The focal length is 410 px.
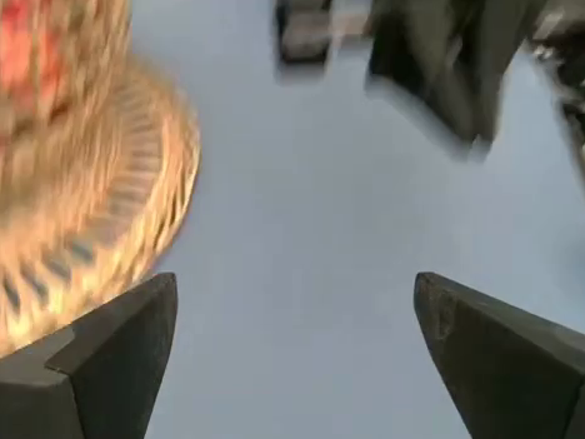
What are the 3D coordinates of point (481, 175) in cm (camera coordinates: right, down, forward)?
(18.1, -4.2, 40.6)

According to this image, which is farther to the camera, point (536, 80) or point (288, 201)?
point (536, 80)

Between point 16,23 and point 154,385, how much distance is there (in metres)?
0.179

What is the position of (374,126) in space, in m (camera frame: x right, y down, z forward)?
(0.083, -0.095, 0.427)

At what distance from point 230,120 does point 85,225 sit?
0.175 metres

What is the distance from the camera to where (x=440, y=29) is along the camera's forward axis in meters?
0.201

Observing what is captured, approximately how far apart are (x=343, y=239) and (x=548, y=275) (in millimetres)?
167

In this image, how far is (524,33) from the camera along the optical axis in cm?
22.1

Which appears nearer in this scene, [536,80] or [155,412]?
[155,412]

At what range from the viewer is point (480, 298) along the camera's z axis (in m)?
0.090

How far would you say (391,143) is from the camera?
0.415m

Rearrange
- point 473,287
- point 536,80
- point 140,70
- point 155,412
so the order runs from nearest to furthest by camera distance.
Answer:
1. point 155,412
2. point 473,287
3. point 140,70
4. point 536,80

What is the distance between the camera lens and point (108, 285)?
262mm

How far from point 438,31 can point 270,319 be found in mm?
194

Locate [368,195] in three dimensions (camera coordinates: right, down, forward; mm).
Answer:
(65, -21, 364)

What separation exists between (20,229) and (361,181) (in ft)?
0.917

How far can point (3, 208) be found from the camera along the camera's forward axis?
0.862ft

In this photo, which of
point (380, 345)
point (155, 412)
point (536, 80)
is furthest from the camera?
point (536, 80)

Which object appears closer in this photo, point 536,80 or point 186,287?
point 186,287

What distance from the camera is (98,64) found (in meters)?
0.246

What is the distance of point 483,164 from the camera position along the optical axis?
41.8 cm

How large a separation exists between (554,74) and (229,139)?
1.792 feet

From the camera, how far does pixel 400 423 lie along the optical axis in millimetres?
249
